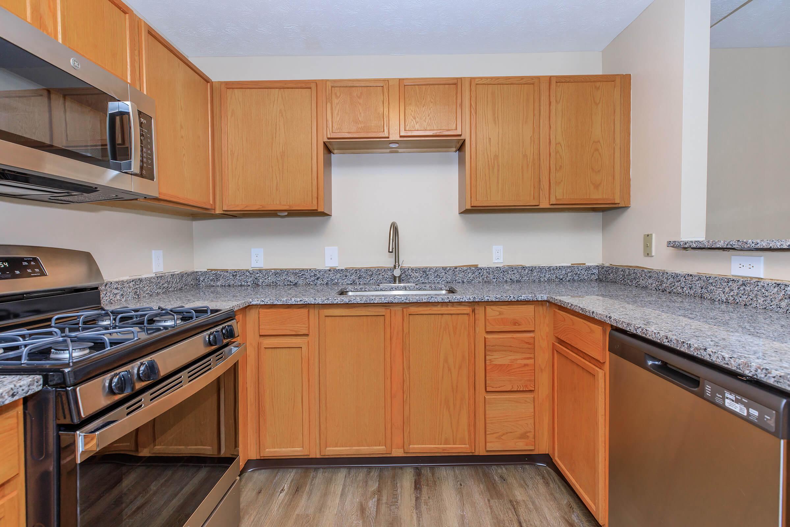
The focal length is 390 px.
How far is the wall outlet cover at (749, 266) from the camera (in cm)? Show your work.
Endpoints: (731, 266), (763, 267)
Physical span ≈ 12.0 cm
Span in the image = √((763 − 731)² + (267 − 266)²) = 32 px
Distance from the camera = focal length × physical span ÷ span in the image = 390 × 12.0 ÷ 32 = 146.2 cm
